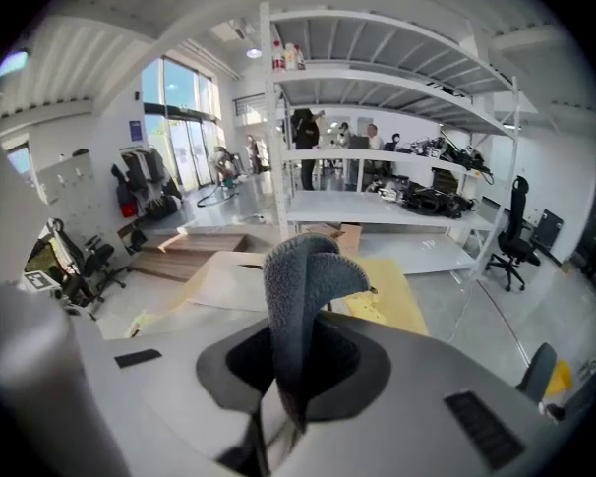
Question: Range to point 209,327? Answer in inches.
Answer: Approximately 7.6 inches

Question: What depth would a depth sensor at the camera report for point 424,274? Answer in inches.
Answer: Approximately 45.3 inches

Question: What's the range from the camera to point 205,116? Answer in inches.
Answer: Approximately 149.8 inches

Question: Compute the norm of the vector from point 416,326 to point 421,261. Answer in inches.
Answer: Approximately 53.7 inches

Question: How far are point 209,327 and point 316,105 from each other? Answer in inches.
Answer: Approximately 60.4 inches

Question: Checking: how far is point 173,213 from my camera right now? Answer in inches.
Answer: Approximately 97.7 inches

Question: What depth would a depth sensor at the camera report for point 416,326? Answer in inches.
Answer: Approximately 8.6 inches

